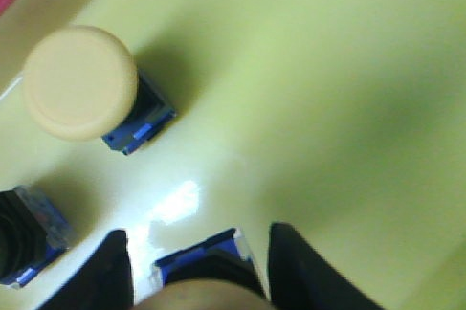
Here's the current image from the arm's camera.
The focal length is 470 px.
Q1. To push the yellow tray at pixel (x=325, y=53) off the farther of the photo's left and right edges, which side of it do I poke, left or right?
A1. right

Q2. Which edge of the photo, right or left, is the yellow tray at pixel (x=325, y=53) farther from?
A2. left

